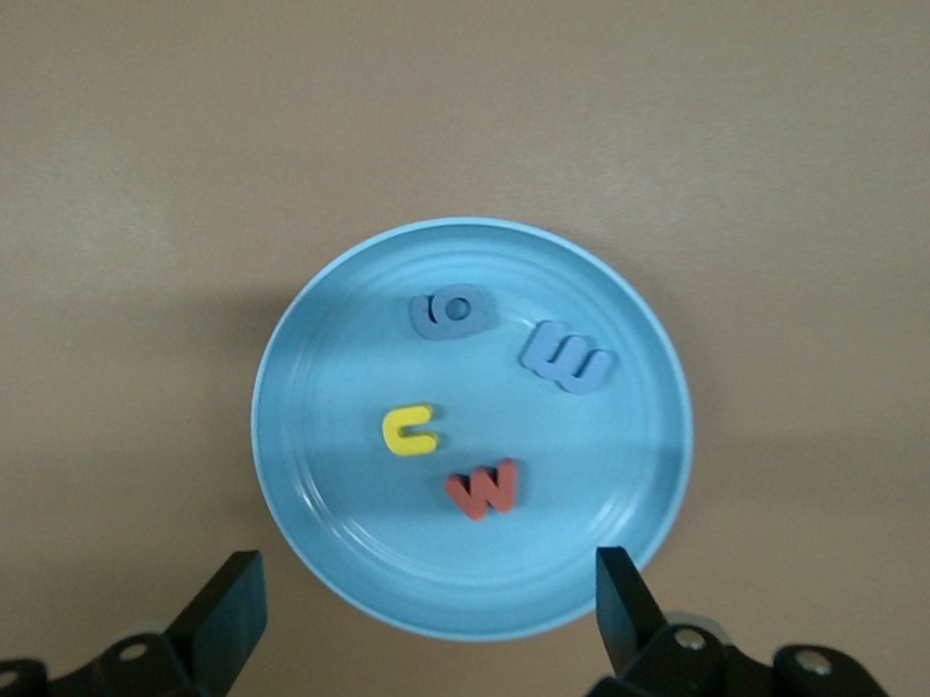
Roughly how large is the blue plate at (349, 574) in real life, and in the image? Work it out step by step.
True size ≈ 19.4 cm
Opposite edges: (252, 429), (692, 429)
Size in pixels = 692 - 252 = 440 px
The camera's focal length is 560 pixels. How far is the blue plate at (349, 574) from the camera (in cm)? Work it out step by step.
Distance from the camera = focal length · true size / size in pixels = 560 · 19.4 / 440 = 24.7 cm
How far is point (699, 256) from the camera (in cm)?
25.2
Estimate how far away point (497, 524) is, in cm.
27.2
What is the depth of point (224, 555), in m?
0.29
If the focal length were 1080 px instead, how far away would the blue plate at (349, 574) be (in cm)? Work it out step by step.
Distance from the camera = focal length · true size / size in pixels = 1080 · 19.4 / 440 = 47.6 cm
